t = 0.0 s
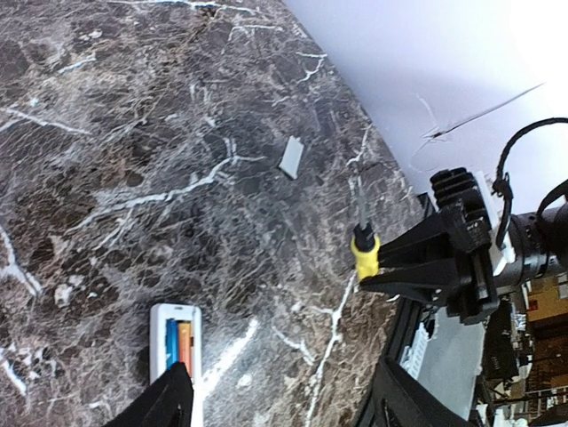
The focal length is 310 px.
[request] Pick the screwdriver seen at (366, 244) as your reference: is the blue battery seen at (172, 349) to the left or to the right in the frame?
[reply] left
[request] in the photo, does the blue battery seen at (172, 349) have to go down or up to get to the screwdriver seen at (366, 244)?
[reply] up
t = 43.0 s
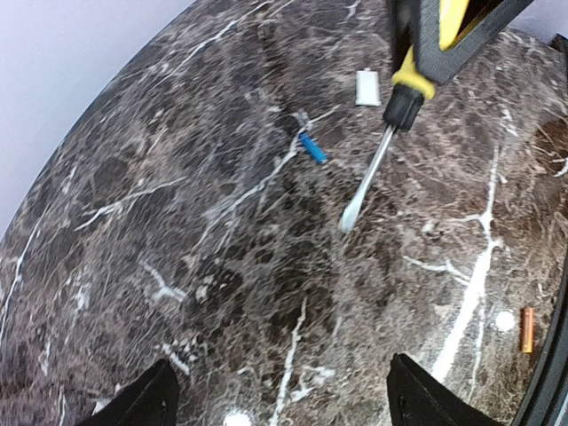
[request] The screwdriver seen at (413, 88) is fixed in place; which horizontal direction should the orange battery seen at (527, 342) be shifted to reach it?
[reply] left
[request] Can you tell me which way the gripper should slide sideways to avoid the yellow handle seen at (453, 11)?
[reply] left
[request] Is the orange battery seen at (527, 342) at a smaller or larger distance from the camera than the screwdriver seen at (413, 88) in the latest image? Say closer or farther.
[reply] farther
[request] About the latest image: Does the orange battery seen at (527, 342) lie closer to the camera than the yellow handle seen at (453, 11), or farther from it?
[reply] farther
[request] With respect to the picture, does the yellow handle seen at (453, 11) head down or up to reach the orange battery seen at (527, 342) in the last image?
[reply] down
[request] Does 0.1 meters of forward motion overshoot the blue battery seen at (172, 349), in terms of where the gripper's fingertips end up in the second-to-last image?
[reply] yes
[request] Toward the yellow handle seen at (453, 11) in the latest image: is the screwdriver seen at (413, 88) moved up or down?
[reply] up
